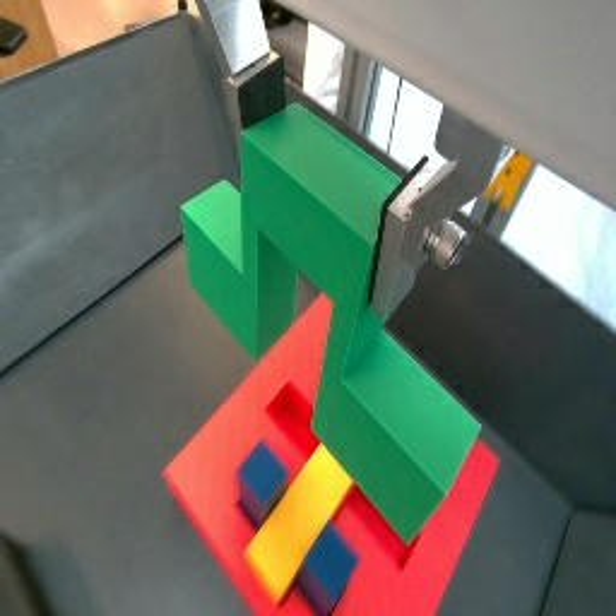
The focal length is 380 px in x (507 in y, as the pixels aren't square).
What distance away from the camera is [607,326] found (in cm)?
33.8

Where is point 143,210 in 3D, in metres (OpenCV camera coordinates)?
(-0.215, -0.099, 0.508)

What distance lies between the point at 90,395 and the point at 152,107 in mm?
302

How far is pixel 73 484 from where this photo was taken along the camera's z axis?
0.375 m

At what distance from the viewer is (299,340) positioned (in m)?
0.416

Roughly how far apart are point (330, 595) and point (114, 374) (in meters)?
0.311

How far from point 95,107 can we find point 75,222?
0.380 feet

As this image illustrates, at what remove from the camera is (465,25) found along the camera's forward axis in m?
0.065

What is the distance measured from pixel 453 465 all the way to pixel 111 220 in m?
0.477

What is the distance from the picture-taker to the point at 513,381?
0.411 m

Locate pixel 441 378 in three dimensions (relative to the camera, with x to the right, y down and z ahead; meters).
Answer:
(0.176, 0.067, 0.470)

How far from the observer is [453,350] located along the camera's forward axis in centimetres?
44.9

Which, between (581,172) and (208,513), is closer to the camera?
(581,172)

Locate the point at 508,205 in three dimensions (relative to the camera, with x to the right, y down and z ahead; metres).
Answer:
(0.238, -0.088, 0.428)

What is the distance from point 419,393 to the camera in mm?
156

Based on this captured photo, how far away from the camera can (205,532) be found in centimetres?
31.8

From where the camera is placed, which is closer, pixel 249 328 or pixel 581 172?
pixel 581 172

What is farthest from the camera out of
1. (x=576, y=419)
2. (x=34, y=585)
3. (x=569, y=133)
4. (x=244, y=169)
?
(x=576, y=419)

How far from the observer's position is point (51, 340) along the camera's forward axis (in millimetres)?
446

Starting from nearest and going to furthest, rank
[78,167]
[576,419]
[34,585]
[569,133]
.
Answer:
[569,133] → [34,585] → [576,419] → [78,167]

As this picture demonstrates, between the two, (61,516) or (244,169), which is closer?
(244,169)

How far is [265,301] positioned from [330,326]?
0.050 m

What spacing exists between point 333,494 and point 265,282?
7.51 inches
